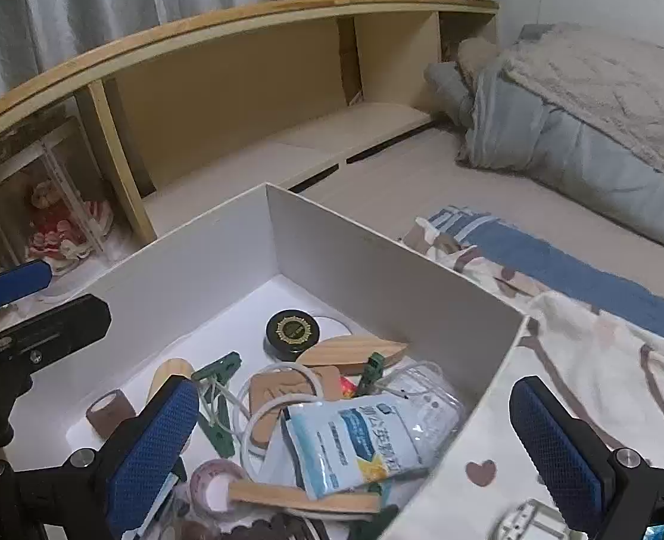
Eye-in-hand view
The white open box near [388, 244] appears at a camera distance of 11 in.
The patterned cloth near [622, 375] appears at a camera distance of 10 in.
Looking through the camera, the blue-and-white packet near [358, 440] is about 9 in away.
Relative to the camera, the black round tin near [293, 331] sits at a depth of 13 in.
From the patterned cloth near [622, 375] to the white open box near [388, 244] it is 10 in.
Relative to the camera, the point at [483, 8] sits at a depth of 29 in.
